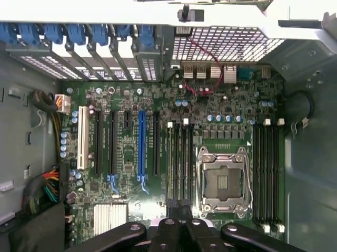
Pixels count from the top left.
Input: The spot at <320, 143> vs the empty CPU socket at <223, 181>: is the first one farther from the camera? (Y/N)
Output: N
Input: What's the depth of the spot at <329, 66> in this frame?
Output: 8.0 inches
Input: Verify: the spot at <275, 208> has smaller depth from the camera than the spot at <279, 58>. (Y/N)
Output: N
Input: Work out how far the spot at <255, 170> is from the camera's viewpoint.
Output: 11.9 inches
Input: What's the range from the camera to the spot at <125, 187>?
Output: 11.8 inches
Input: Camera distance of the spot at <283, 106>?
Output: 12.2 inches
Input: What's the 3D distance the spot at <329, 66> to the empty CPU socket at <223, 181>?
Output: 7.4 inches
